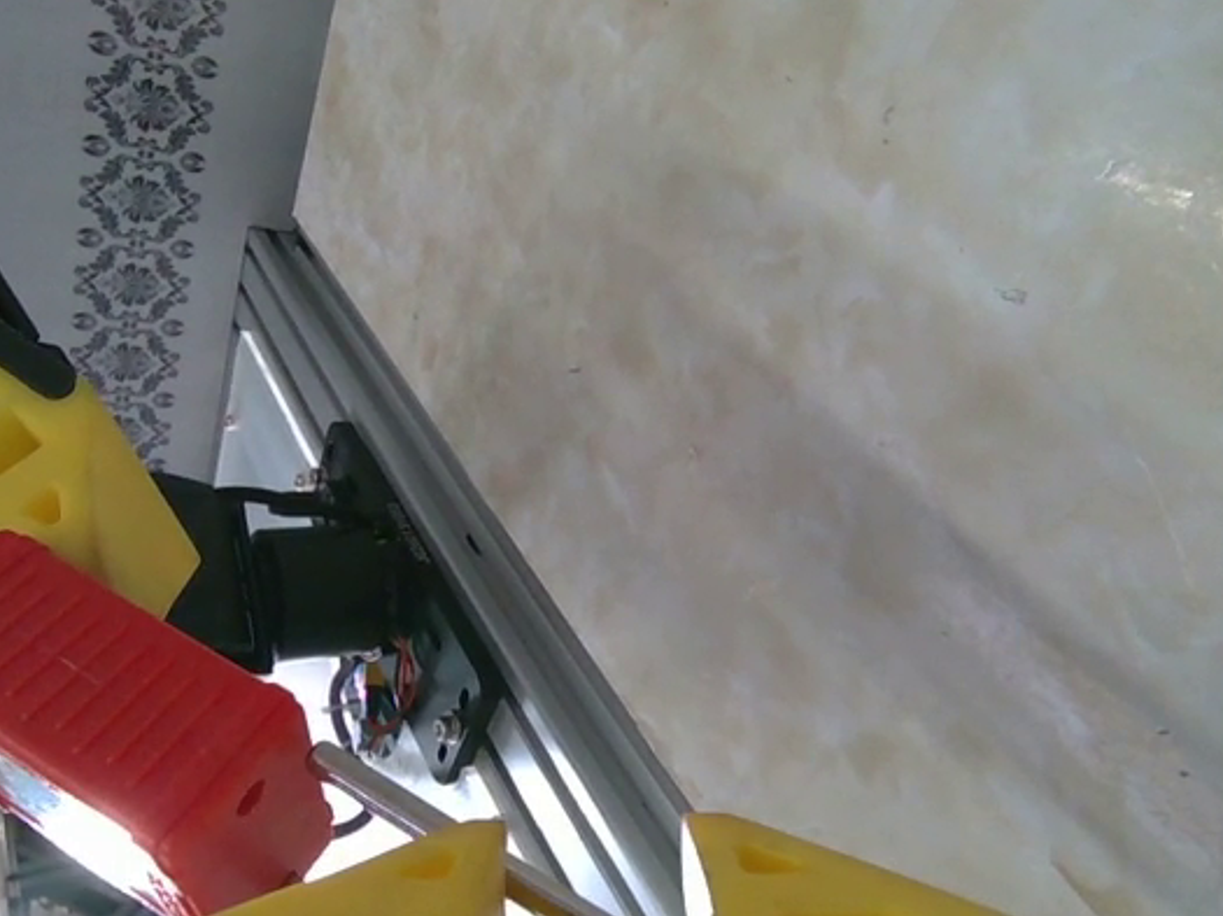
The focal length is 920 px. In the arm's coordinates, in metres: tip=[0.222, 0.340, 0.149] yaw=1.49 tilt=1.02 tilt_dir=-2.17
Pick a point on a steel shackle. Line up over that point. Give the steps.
Steel shackle: at (539, 891)
Where the gripper would land: (1182, 693)
Error right in the image ≈ 0.000 m
Error up in the image ≈ -0.001 m
Image right, in the arm's axes = (cos(yaw), sin(yaw)) = (cos(1.49), sin(1.49)) = (0.081, 0.997)
Image up, in the arm's axes = (-sin(yaw), cos(yaw)) = (-0.997, 0.081)
Move = error right × image right + error up × image up = 0.000 × (0.081, 0.997) + (-0.001) × (-0.997, 0.081) = (0.001, 0.000) m
Target = tip + move = (0.222, 0.340) + (0.001, 0.000) = (0.223, 0.340) m
Length of the move = √(0.001² + 0.000²) = 0.001 m
Lined up before moving (within 0.02 m)? 0.001 < 0.02, so yes
